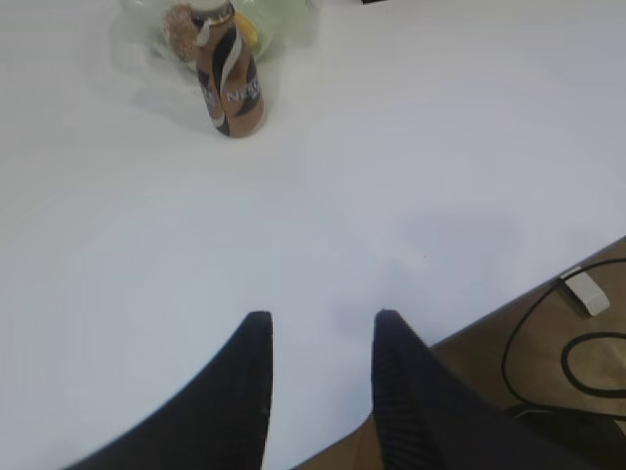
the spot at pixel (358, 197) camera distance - 47.0 centimeters
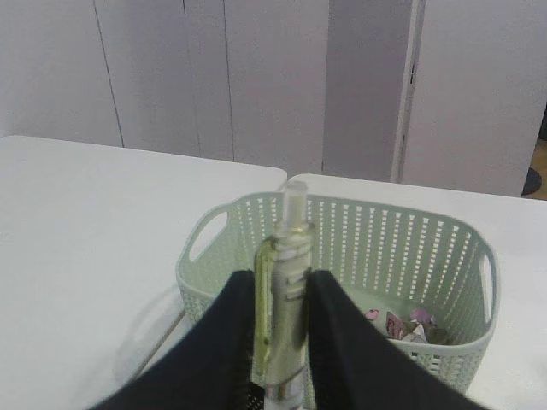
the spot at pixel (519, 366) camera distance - 32.1 centimeters
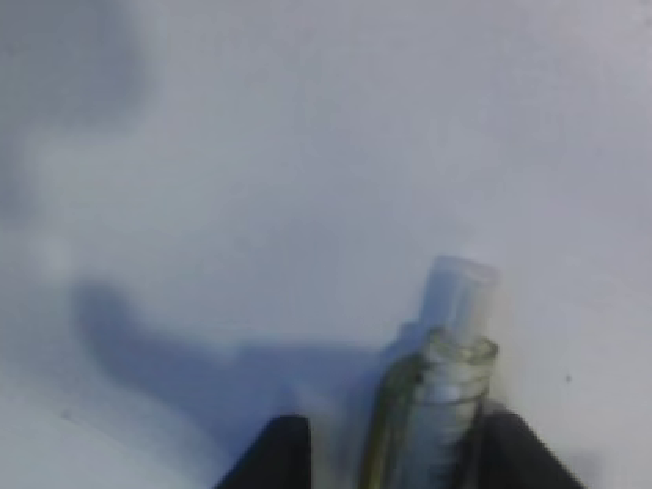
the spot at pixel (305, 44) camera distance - 10.1 centimeters
